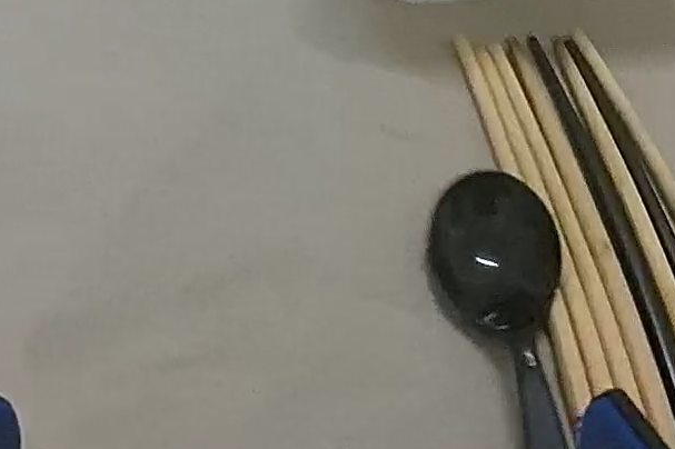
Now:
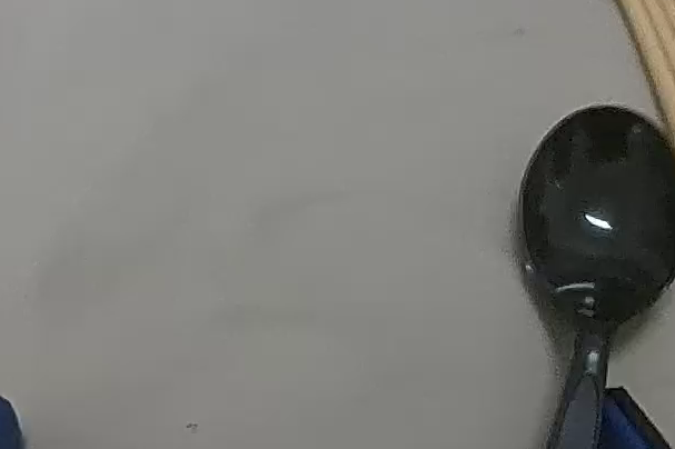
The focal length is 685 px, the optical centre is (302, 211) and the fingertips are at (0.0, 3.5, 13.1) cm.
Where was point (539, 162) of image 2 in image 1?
[439, 220]
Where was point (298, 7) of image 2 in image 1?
[212, 118]
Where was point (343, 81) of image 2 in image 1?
[250, 177]
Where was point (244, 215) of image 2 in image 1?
[184, 286]
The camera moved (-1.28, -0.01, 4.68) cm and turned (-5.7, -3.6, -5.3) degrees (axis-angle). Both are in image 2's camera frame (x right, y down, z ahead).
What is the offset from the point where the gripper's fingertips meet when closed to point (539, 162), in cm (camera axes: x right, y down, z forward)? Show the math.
In image 1: (439, 220)
Lens distortion: too large to triangulate
Depth ≈ 12.6 cm
Right of the camera ≈ 4.6 cm
Down from the camera ≈ -0.9 cm
Offset = (right, down, depth) - fingertips = (4.6, -0.9, 12.6) - (0.0, 3.5, 13.1) = (4.6, -4.4, -0.5) cm
Between the fingers? no
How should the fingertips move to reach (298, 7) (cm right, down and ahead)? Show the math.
In image 1: (212, 118)
Lens distortion: too large to triangulate
Depth ≈ 17.4 cm
Right of the camera ≈ -0.1 cm
Down from the camera ≈ -5.4 cm
Offset = (right, down, depth) - fingertips = (-0.1, -5.4, 17.4) - (0.0, 3.5, 13.1) = (-0.1, -8.9, 4.3) cm
Between the fingers? no
